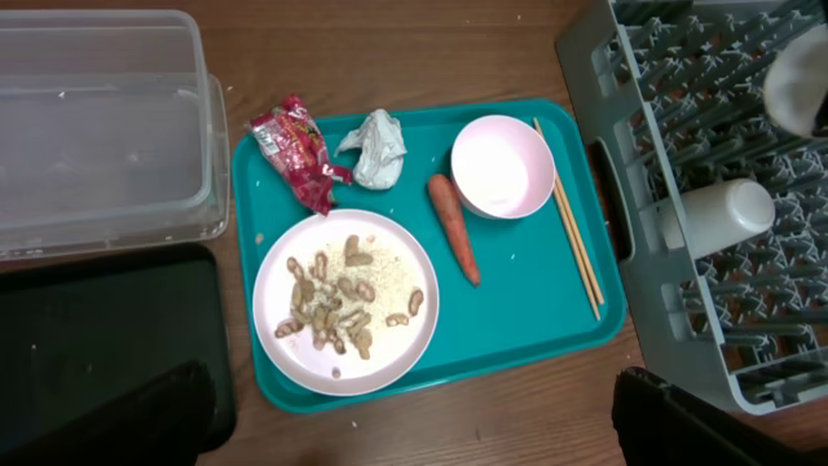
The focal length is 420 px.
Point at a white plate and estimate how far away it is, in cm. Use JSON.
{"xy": [305, 364], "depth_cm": 42.0}
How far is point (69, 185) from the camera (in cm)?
42.0
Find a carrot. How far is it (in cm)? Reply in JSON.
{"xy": [441, 188], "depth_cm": 46.0}
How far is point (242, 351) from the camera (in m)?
0.418
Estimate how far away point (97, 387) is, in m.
0.387
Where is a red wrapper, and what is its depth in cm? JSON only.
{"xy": [282, 128], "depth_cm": 43.8}
